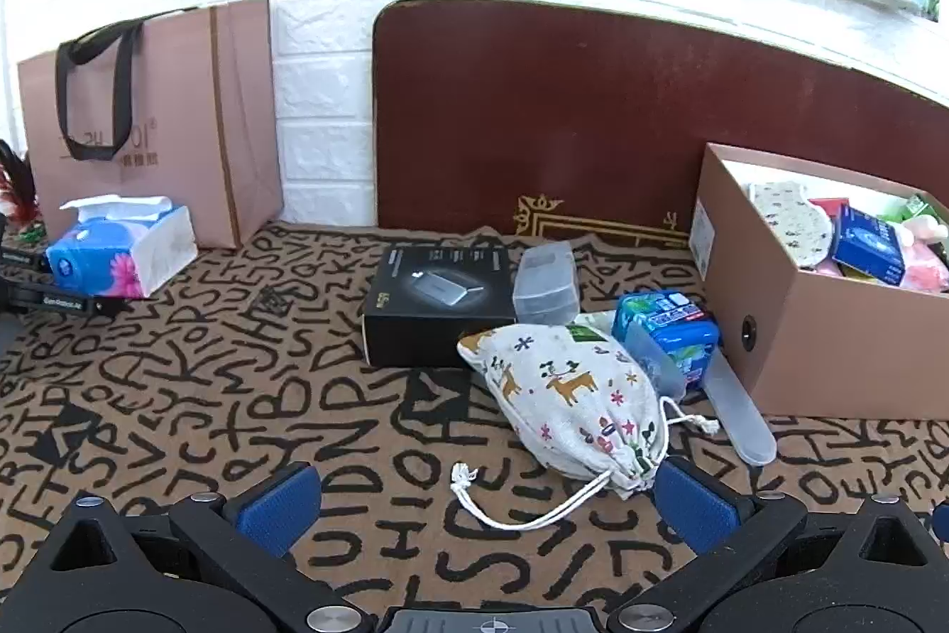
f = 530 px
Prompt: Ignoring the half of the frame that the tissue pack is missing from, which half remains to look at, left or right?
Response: left

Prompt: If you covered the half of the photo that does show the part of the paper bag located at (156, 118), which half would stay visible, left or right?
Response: right

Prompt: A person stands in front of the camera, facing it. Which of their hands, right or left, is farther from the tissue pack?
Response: left

